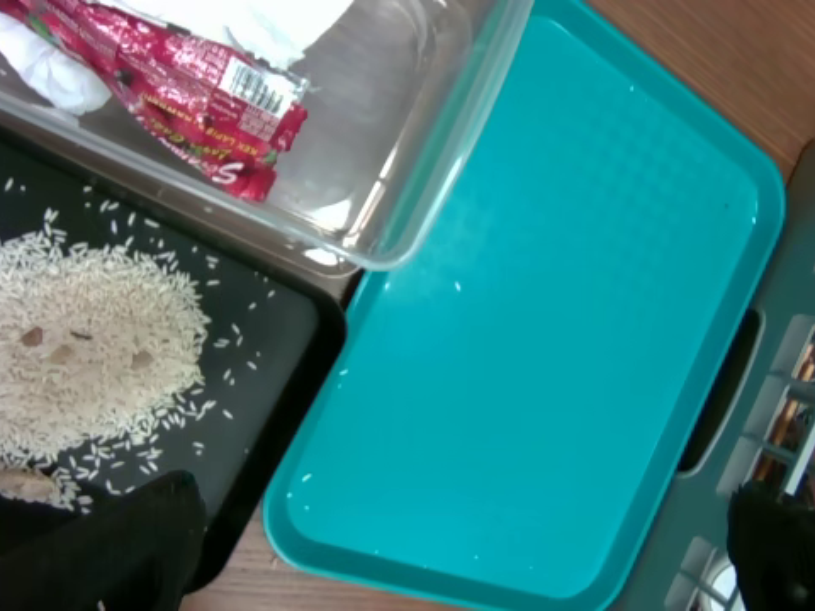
Q: Does the end effector have to travel left to line up with the chopsticks near x=797, y=406?
A: No.
Q: Advance the TCP 10 cm along its approach direction: would it remain short of the chopsticks near x=797, y=406?
A: Yes.
